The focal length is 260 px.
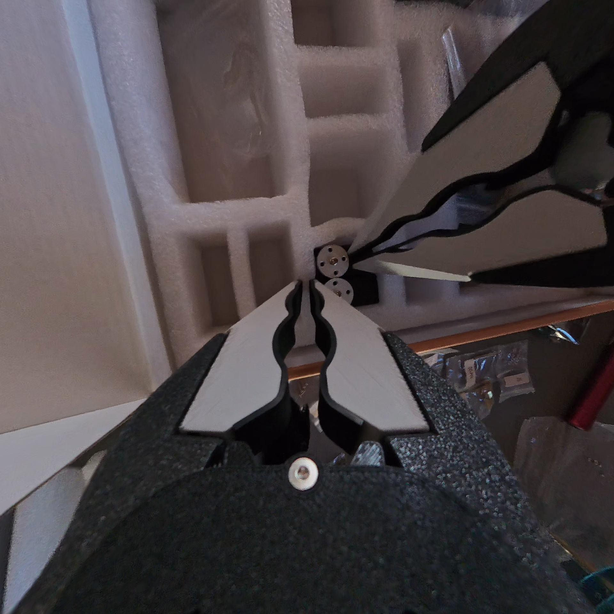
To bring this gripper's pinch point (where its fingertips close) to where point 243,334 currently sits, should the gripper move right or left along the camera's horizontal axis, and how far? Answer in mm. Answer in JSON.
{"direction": "left", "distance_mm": 23}

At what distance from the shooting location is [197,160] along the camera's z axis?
17.6cm

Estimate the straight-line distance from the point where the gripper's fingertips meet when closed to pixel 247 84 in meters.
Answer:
0.14

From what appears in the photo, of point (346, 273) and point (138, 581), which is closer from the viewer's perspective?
point (138, 581)

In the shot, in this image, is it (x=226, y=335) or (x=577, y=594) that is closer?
(x=577, y=594)

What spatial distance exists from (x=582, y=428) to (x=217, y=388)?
38.1 cm

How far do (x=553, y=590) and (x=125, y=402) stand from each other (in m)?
0.15

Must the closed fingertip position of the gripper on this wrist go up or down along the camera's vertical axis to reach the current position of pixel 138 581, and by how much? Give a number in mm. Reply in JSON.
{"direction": "down", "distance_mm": 56}

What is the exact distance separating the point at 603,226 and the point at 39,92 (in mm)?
213

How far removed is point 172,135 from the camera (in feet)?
0.48

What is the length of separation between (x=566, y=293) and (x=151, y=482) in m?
0.25

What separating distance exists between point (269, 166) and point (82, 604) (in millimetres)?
204

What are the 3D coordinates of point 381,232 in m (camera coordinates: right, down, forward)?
(0.038, -0.038, 0.131)

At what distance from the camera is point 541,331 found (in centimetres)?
26.2

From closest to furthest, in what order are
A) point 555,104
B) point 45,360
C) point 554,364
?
point 555,104 → point 45,360 → point 554,364

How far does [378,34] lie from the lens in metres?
0.14

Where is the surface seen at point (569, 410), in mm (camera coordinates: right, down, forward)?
(286, 113, 281)

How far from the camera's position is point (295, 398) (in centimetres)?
22.3

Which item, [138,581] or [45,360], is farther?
[45,360]

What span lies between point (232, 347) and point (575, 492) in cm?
44.1

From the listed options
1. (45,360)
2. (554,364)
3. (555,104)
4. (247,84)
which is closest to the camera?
(555,104)

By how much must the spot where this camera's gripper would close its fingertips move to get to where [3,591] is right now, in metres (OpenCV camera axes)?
(-0.229, 0.230, 0.042)

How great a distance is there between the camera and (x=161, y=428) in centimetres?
6.4

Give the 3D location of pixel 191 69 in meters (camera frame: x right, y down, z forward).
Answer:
(-0.076, -0.156, 0.169)

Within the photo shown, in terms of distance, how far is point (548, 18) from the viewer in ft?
0.26

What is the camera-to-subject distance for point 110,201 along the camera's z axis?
4.61 inches

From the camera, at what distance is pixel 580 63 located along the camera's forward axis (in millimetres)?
76
